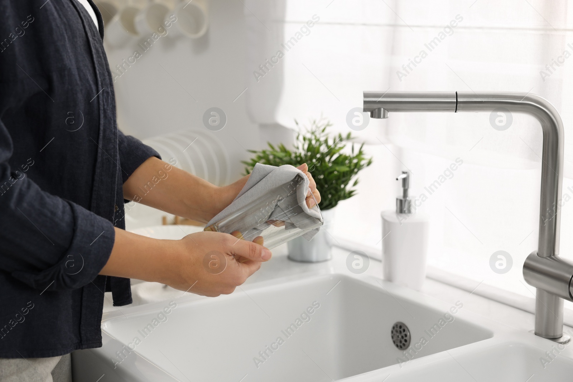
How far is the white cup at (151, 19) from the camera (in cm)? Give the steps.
Opposite edges: (171, 0), (139, 34)
Actual size ≈ 12.2 cm
Apparent size = √((171 - 139)² + (34 - 0)²) = 47 px
Focal length ≈ 520 px
Distance from the camera = focal length · actual size / apparent size = 520 · 12.2 / 47 = 135.0 cm
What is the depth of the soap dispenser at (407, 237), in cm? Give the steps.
Opposite edges: (403, 170), (407, 286)
Actual size ≈ 20.5 cm
Apparent size = √((407 - 403)² + (286 - 170)²) = 116 px
Distance from the camera = focal length · actual size / apparent size = 520 · 20.5 / 116 = 91.9 cm
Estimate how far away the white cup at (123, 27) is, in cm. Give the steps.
Opposite edges: (123, 7), (123, 46)
Actual size ≈ 10.3 cm
Apparent size = 46 - 7 = 39 px
Distance from the camera = focal length · actual size / apparent size = 520 · 10.3 / 39 = 137.3 cm
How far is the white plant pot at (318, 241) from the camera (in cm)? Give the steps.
Opposite edges: (321, 210), (321, 261)
Actual size ≈ 10.7 cm
Apparent size = 261 - 210 = 51 px
Distance from the camera = focal length · actual size / apparent size = 520 · 10.7 / 51 = 109.1 cm
